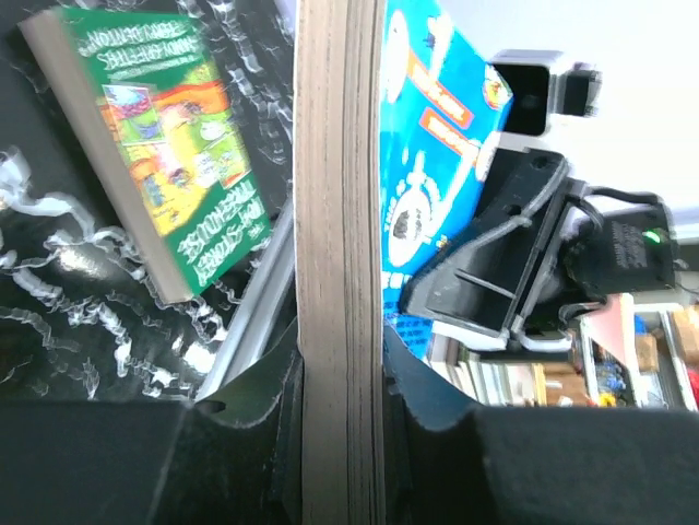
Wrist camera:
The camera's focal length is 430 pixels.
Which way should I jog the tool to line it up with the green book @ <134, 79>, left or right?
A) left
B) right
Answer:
A)
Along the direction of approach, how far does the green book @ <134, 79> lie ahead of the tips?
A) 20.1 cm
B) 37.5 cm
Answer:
A)
